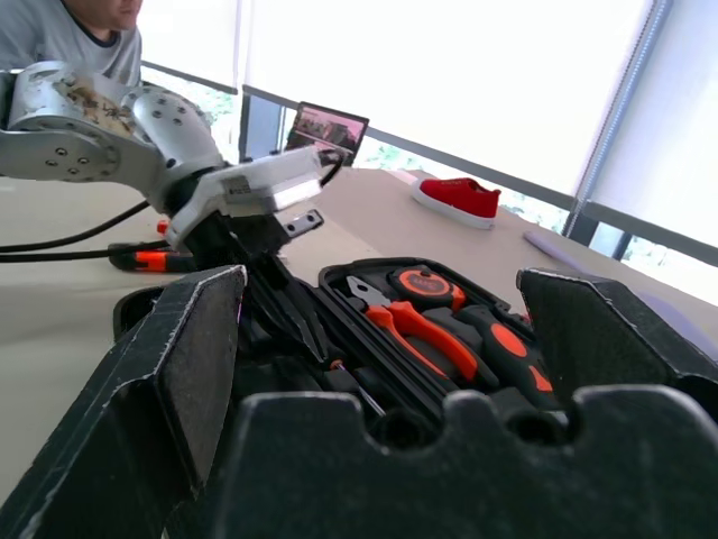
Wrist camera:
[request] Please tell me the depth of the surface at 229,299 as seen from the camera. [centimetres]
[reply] The depth is 9.2 centimetres.
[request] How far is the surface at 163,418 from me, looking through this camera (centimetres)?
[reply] I'd estimate 6.1 centimetres.
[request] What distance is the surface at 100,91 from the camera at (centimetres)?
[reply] Depth: 26.4 centimetres.
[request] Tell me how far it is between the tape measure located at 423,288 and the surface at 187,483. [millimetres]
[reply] 330 millimetres
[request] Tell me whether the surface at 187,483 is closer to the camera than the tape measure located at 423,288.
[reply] yes
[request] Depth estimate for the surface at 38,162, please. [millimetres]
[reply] Its depth is about 253 millimetres.
